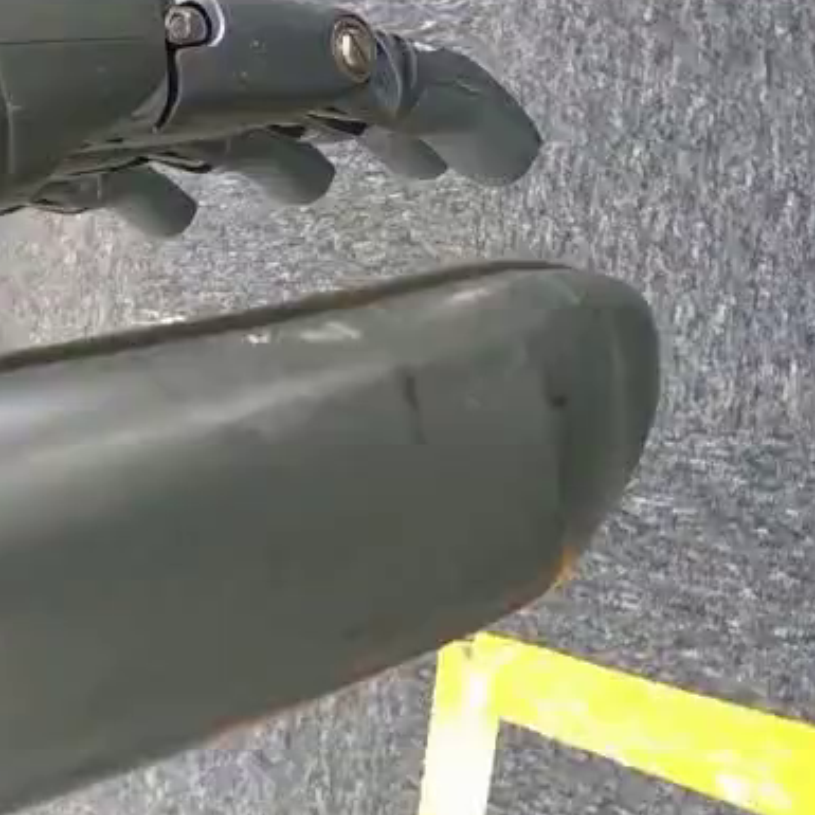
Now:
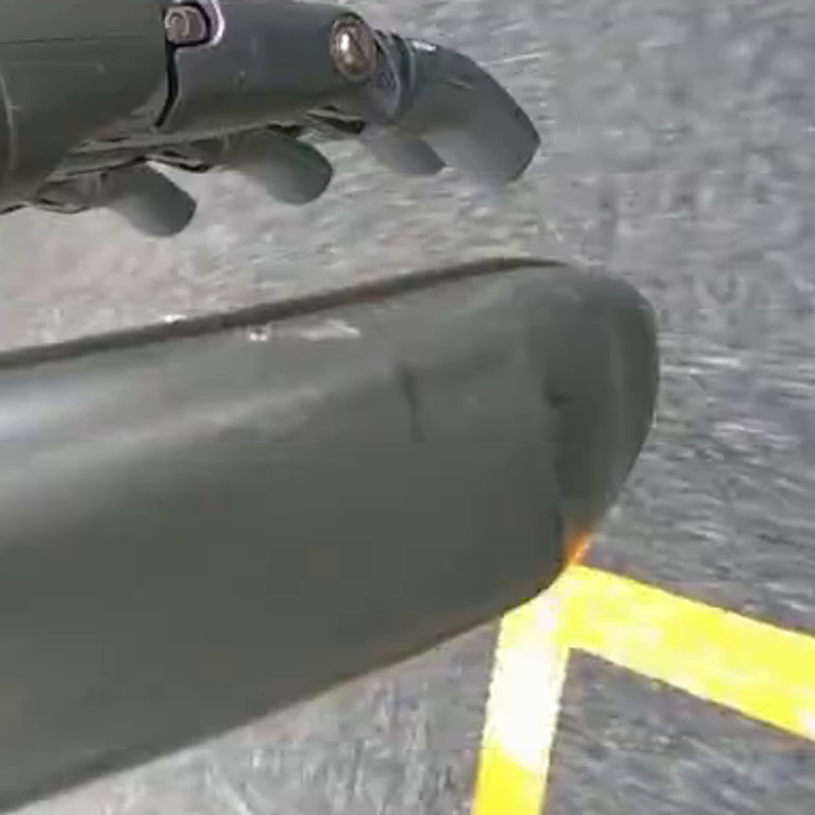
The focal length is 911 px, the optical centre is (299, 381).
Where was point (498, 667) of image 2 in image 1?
[431, 743]
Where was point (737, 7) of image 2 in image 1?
[632, 115]
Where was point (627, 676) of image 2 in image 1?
[555, 747]
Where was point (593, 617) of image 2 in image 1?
[522, 689]
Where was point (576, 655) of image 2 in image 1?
[506, 728]
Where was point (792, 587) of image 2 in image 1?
[705, 654]
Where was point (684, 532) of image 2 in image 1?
[604, 603]
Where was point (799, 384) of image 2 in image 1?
[703, 460]
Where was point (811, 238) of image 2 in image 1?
[706, 324]
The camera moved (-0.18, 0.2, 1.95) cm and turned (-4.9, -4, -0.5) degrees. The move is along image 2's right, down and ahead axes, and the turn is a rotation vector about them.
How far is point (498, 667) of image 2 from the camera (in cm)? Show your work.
In image 1: (431, 743)
Lens distortion: small
Corrected for the turn = (431, 743) rotated by (4.9, 4, 0.5) degrees = (489, 661)
Parallax in x = 489 - 498 = -9 px, too small to triangulate
Depth ≈ 61.5 cm
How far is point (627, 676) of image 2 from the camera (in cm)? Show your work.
In image 1: (555, 747)
Lens distortion: small
Corrected for the turn = (555, 747) rotated by (4.9, 4, 0.5) degrees = (613, 669)
Parallax in x = 613 - 627 = -14 px
Pixels from centre = 613 - 299 = 314 px
Depth = (focal length * move right - pixels from centre * move ahead) / parallax = (911 * (-0.18) - 314 * 1.95) / (-14) = (-163.98 - 612.3) / (-14) = -776.28 / (-14) = 55.4 cm
